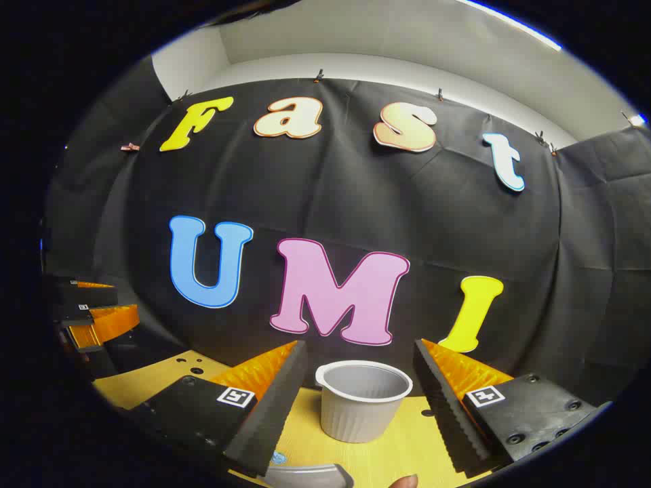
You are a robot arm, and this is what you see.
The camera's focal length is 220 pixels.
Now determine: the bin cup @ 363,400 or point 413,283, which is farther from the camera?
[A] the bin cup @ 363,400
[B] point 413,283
B
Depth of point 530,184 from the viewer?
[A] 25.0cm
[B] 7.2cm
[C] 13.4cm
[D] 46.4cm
D
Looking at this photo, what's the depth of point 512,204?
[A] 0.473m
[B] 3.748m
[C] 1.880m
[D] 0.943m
A
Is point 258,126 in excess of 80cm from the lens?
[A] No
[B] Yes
A
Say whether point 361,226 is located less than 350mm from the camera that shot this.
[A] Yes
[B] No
B
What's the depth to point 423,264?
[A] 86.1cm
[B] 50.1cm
B
